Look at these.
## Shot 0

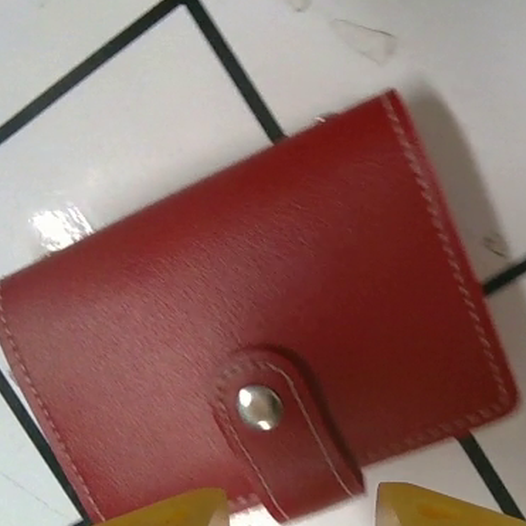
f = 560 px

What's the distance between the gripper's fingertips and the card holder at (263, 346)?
3.9 centimetres
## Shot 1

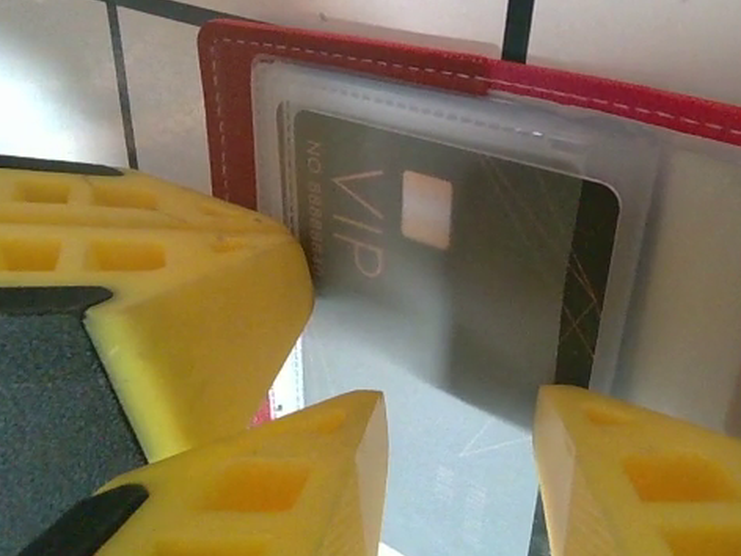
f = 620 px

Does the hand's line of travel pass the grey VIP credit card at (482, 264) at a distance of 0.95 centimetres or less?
no
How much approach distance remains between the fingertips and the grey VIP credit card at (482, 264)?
1.3 centimetres
